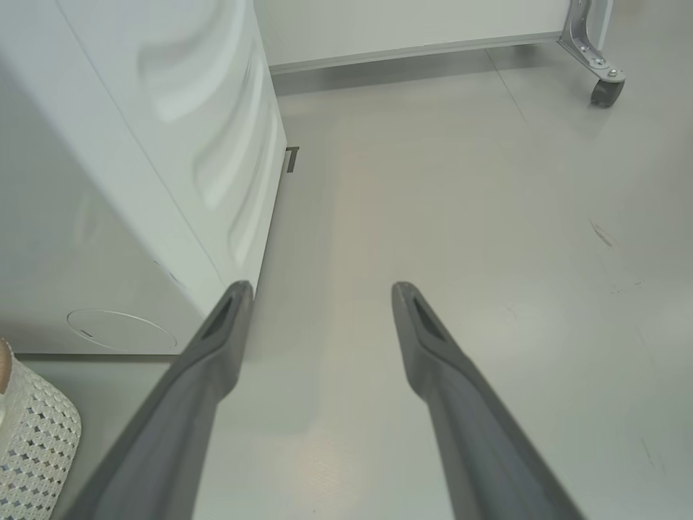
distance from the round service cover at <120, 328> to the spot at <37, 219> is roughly 160 mm
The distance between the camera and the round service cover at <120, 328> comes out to 344 mm.
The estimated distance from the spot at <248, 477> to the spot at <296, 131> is 694 mm.
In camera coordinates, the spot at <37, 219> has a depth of 223 mm.
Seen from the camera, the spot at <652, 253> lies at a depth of 483 mm.
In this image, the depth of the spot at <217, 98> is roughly 388 mm.
